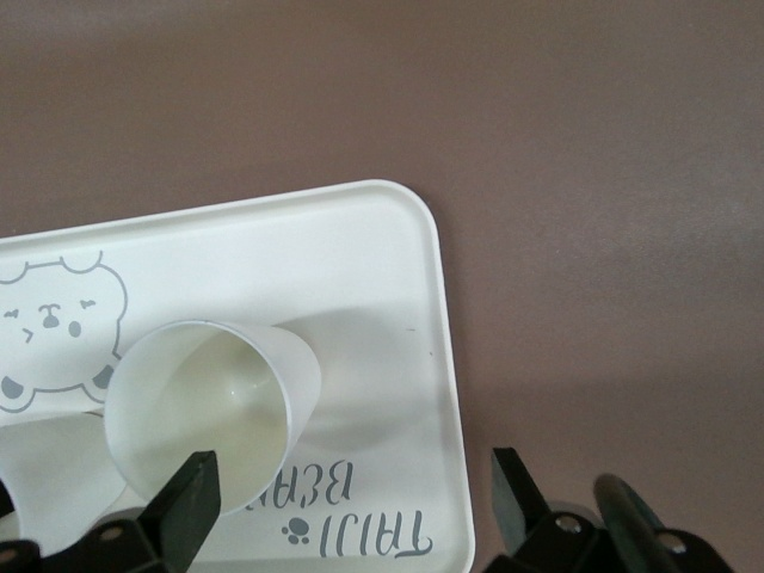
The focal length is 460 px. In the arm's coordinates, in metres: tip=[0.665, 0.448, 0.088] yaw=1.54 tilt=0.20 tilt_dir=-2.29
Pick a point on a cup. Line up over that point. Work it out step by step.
Cup: pixel (227, 388)
Going straight down, the gripper lands at: (388, 401)
Gap right in the image ≈ -0.087 m
Gap up in the image ≈ 0.006 m
Image right, in the arm's axes = (cos(yaw), sin(yaw)) = (cos(1.54), sin(1.54)) = (0.031, 1.000)
Image up, in the arm's axes = (-sin(yaw), cos(yaw)) = (-1.000, 0.031)
Move = gap right × image right + gap up × image up = -0.087 × (0.031, 1.000) + 0.006 × (-1.000, 0.031) = (-0.009, -0.087) m
New position = tip + move = (0.665, 0.448) + (-0.009, -0.087) = (0.656, 0.361) m
Length of the move = √((-0.009)² + (-0.087)²) = 0.087 m
Already lined up (within 0.02 m)? 0.087 ≥ 0.02, so no
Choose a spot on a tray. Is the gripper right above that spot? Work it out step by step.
Tray: pixel (336, 265)
Going straight down, the gripper lands at: (388, 401)
Gap right in the image ≈ -0.028 m
Gap up in the image ≈ 0.073 m
Image right, in the arm's axes = (cos(yaw), sin(yaw)) = (cos(1.54), sin(1.54)) = (0.031, 1.000)
Image up, in the arm's axes = (-sin(yaw), cos(yaw)) = (-1.000, 0.031)
Move = gap right × image right + gap up × image up = -0.028 × (0.031, 1.000) + 0.073 × (-1.000, 0.031) = (-0.074, -0.026) m
New position = tip + move = (0.665, 0.448) + (-0.074, -0.026) = (0.591, 0.422) m
Length of the move = √((-0.074)² + (-0.026)²) = 0.078 m
Lined up (within 0.02 m)? 0.078 ≥ 0.02, so no
